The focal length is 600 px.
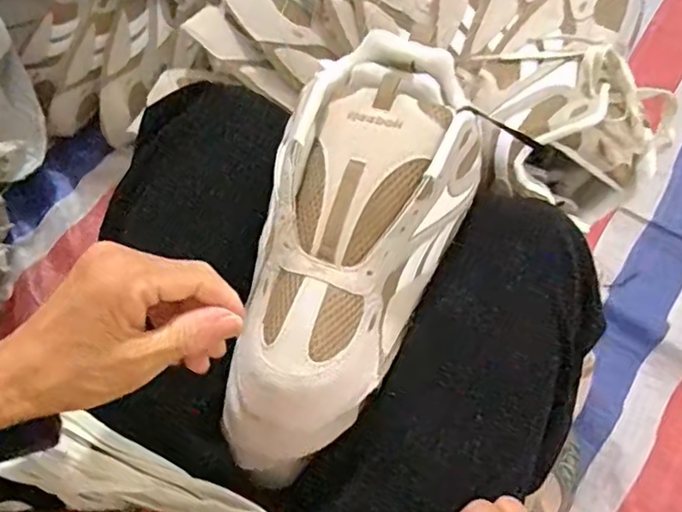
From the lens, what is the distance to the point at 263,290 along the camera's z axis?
0.376 m

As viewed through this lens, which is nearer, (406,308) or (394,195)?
(394,195)

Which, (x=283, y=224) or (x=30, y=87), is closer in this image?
(x=283, y=224)

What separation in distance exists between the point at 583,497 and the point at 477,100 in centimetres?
46.2

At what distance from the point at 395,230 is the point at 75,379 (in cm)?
19.2

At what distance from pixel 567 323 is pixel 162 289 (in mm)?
348

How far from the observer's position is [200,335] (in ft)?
0.904

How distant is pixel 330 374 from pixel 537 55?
327 mm

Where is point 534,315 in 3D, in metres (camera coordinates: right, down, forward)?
(0.155, 0.048, 0.511)

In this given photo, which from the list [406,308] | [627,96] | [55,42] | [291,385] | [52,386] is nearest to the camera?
[52,386]

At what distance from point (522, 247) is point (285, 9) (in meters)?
0.292

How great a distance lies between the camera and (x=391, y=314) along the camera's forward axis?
0.379 meters

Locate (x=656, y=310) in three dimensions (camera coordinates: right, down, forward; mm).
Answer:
(375, 65, 768)

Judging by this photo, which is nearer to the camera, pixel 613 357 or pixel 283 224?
pixel 283 224

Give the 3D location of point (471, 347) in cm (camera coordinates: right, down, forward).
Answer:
(11.0, 7.8, 53.2)

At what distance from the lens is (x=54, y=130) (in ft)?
2.473

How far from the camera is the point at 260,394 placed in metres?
0.341

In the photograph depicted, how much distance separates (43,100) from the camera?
747mm

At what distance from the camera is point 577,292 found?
494mm

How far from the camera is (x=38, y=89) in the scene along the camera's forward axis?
2.433 ft

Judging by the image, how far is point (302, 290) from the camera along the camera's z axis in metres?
0.347

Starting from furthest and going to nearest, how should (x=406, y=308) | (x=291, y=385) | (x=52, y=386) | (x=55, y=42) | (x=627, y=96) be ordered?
(x=55, y=42) > (x=627, y=96) > (x=406, y=308) > (x=291, y=385) > (x=52, y=386)

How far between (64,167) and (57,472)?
21.36 inches
